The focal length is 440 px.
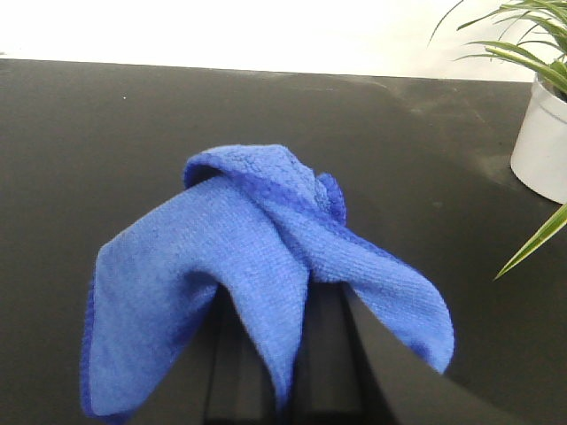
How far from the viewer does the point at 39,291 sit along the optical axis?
0.384 metres

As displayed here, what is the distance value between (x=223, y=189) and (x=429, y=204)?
0.470 metres

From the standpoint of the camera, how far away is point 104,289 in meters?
0.124

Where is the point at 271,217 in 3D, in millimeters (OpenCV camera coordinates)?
(-3, 5, 109)

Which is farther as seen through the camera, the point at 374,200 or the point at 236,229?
the point at 374,200

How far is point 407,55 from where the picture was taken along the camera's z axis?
836 mm

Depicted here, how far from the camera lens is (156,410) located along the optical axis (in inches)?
2.82

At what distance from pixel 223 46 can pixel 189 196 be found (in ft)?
2.373

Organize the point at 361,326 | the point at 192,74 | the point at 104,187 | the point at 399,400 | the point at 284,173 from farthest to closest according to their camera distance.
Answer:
the point at 192,74
the point at 104,187
the point at 284,173
the point at 361,326
the point at 399,400

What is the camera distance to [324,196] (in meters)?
0.131

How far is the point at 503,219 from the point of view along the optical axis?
529mm

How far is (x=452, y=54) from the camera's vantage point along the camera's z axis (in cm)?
84.4

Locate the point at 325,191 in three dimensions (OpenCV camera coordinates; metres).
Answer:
(0.013, -0.002, 0.134)

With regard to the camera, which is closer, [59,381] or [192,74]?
[59,381]

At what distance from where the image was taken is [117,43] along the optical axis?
0.757m

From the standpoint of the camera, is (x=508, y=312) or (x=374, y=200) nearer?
(x=508, y=312)

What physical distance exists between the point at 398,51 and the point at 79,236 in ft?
2.139

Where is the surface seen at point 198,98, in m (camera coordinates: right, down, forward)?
(-0.135, -0.161, 0.709)

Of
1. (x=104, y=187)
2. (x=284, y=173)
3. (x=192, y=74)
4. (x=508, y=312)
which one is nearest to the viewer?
(x=284, y=173)

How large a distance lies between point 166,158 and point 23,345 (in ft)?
0.929

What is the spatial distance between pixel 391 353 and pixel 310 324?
0.020m

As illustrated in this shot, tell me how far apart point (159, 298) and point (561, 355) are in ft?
1.328

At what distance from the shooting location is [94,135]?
23.21 inches
